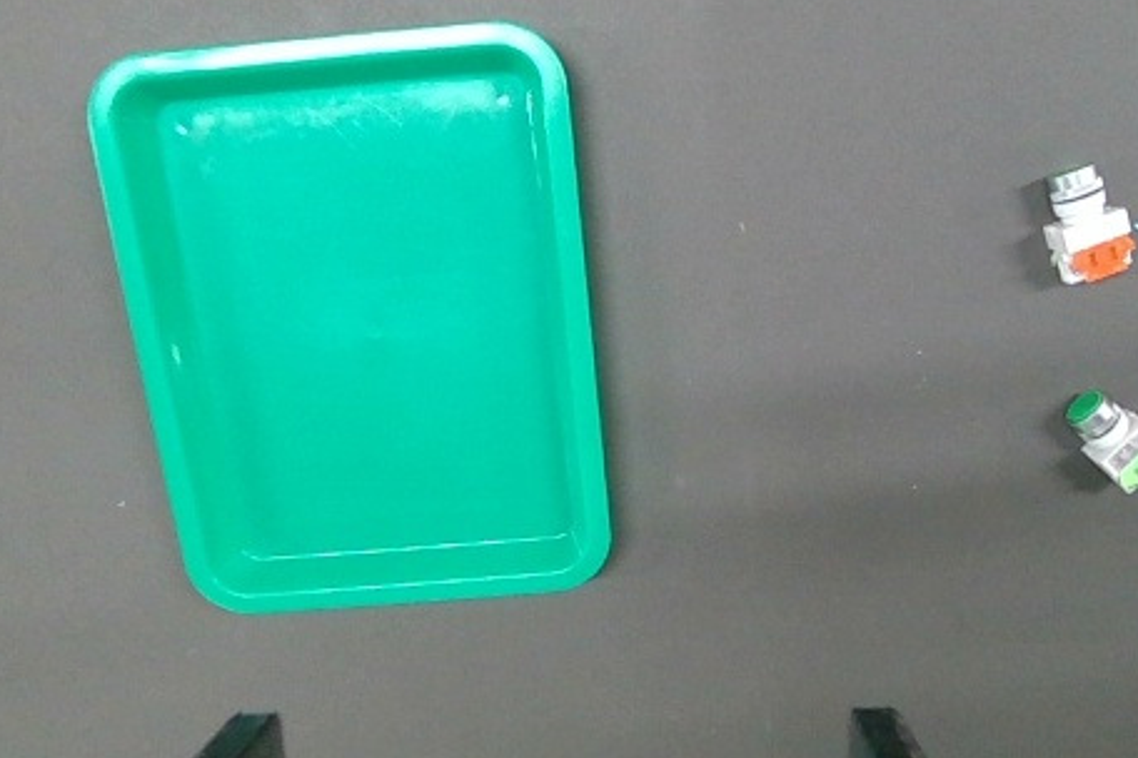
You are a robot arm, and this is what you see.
Prompt: Is the green tray more than 10 centimetres in width?
A) No
B) Yes
Response: B) Yes

